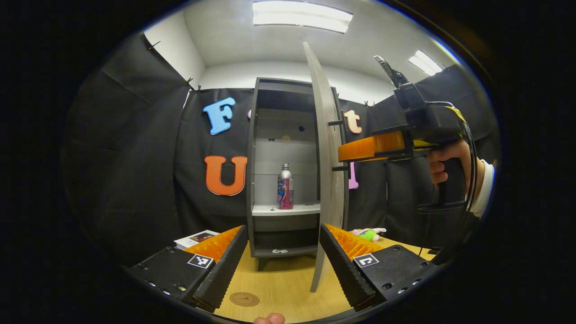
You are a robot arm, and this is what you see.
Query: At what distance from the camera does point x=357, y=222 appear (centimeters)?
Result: 106.9 cm
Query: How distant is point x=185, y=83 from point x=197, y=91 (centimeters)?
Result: 16.2 cm
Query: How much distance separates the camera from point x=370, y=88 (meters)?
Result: 1.658 m
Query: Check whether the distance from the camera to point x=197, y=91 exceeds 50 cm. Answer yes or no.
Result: yes
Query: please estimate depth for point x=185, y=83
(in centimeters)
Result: 79.0 cm
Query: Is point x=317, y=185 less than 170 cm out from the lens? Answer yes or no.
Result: yes
